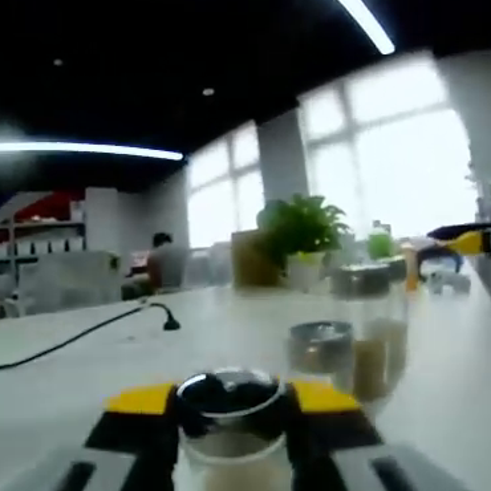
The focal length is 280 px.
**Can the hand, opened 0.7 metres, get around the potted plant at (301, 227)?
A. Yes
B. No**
A.

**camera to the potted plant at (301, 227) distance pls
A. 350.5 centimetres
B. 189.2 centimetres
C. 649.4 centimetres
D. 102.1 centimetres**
D.

